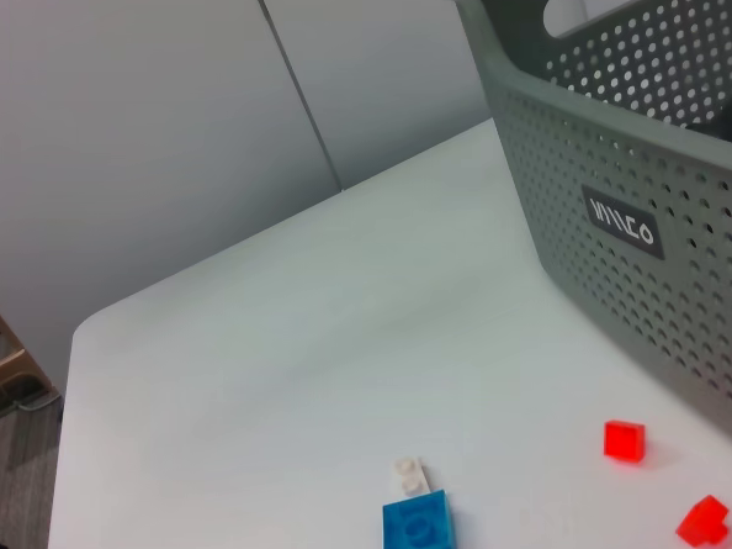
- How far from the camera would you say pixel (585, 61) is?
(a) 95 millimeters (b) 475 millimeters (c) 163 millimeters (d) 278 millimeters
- b
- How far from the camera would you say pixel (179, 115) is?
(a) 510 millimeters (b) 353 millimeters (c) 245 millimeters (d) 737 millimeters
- d
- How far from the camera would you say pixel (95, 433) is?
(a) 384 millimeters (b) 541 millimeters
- b
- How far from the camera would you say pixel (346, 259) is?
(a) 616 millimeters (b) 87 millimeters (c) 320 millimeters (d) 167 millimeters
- a
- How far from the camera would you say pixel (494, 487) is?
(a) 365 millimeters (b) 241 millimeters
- a
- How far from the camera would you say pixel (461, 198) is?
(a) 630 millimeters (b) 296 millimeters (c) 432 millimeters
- a
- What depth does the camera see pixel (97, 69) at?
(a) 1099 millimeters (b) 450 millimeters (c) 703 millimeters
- c
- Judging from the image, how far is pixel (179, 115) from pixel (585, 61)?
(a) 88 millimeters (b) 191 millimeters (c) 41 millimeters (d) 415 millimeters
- d
